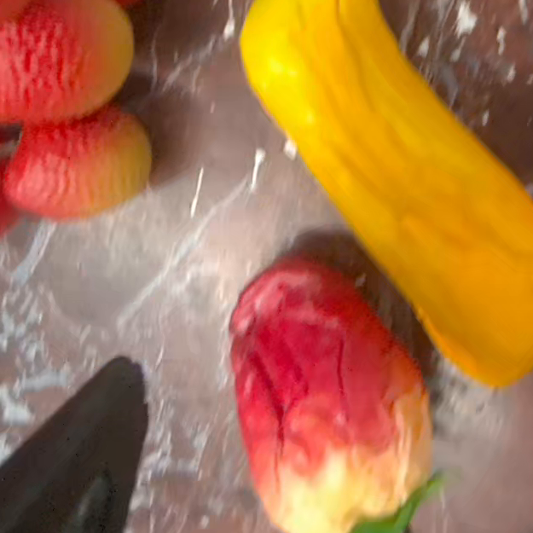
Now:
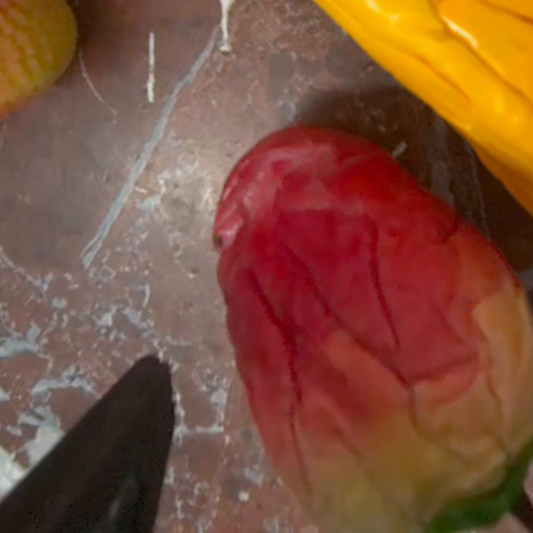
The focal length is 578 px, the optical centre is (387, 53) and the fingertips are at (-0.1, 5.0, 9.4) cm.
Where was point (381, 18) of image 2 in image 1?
[367, 220]
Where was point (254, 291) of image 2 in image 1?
[258, 368]
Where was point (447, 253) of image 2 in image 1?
[383, 366]
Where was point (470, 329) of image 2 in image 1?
[390, 417]
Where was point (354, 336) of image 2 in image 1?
[321, 410]
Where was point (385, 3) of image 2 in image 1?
[370, 213]
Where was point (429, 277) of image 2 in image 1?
[371, 379]
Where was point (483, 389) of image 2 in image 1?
[392, 456]
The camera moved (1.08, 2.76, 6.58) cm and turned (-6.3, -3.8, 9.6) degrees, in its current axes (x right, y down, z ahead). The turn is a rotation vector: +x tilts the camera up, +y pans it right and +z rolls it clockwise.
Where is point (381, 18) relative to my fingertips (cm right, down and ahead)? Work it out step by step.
Same point in image 1: (367, 220)
Lens distortion: small, but non-square pixels can throw off triangulation
Depth ≈ 8.2 cm
Right of the camera = (x - centre x) * depth / focal length = (381 - 387) * 8.2 / 578 = -0.1 cm
Down from the camera = (y - centre y) * depth / focal length = (18 - 53) * 8.2 / 578 = -0.5 cm
Offset = (right, down, depth) - fingertips = (-0.1, -0.5, 8.2) - (-0.1, 5.0, 9.4) = (0.0, -5.5, -1.2) cm
Between the fingers? no
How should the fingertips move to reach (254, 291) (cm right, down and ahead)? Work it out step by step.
Same point in image 1: (258, 368)
Lens distortion: small
With the camera's turn undone = (258, 368) rotated by (6.3, 3.8, -9.6) degrees = (349, 300)
Disparity in x = 349 - 254 = 95 px
Pixels from centre = 349 - 387 = -38 px
Depth = (focal length * move right - pixels from centre * move ahead) / disparity = (578 * 1.08 - (-38) * 6.58) / 95 = (624.24 - (-250.04)) / 95 = 874.28 / 95 = 9.2 cm
Right of the camera ≈ -2.1 cm
Down from the camera ≈ 3.5 cm
Offset = (right, down, depth) - fingertips = (-2.1, 3.5, 9.2) - (-0.1, 5.0, 9.4) = (-2.0, -1.5, -0.2) cm
Between the fingers? maybe
